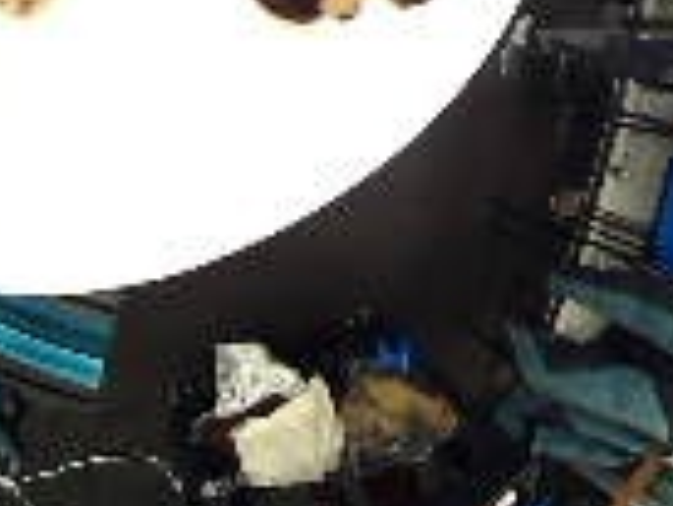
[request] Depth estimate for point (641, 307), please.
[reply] ~35.6 inches
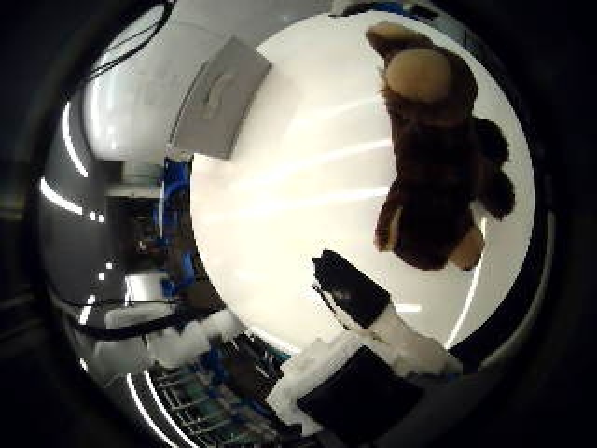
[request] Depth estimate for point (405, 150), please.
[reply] ~3.6 inches
